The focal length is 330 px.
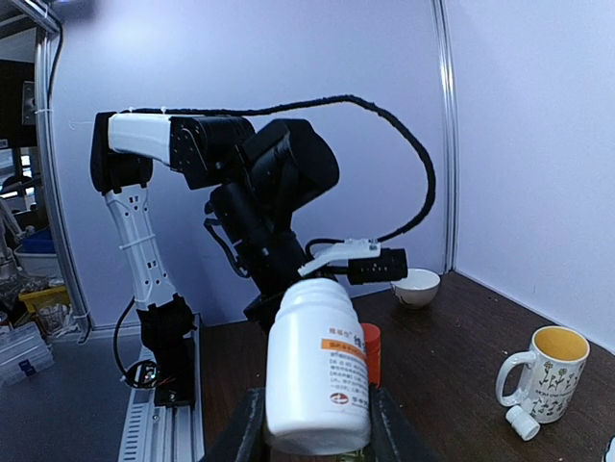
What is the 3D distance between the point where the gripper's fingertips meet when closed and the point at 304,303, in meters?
0.032

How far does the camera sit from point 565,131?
50.8 centimetres

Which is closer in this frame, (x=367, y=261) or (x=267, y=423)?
(x=267, y=423)

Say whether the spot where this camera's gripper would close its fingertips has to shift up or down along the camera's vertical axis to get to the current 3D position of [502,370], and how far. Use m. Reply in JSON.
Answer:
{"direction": "down", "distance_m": 0.132}

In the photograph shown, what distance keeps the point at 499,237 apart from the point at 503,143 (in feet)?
0.770

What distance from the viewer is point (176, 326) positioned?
48.5 centimetres

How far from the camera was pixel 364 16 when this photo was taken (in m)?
0.697

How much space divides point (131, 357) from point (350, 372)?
648 millimetres

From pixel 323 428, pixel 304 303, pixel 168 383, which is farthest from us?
pixel 168 383

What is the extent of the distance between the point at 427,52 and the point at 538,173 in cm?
44.6

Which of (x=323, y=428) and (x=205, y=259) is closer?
(x=323, y=428)

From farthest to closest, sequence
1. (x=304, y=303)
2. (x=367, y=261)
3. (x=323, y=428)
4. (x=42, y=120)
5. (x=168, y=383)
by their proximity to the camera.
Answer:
(x=42, y=120), (x=168, y=383), (x=367, y=261), (x=304, y=303), (x=323, y=428)

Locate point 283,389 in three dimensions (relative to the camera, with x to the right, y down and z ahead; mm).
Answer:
(-7, 42, 78)

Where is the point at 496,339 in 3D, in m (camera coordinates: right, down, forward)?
(0.360, 0.216, 0.543)

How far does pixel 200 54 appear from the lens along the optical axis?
1.993ft

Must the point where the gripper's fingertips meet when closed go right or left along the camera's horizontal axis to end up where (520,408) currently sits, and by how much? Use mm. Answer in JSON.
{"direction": "right", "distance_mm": 286}

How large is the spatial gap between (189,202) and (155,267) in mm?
238

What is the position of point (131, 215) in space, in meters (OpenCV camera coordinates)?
(-0.279, -0.021, 0.451)

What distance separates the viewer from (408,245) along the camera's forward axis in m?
0.887

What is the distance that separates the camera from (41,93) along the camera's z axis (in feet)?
1.629

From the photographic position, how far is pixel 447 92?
81.2cm

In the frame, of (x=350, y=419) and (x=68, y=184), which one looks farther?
(x=68, y=184)

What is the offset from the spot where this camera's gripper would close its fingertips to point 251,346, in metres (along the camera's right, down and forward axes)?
(-0.122, 0.178, 0.520)

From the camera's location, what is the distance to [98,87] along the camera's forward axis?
1.815 feet

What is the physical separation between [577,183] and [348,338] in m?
0.677

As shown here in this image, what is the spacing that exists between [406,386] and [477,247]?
50.8 centimetres

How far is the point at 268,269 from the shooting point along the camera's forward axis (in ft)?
0.936
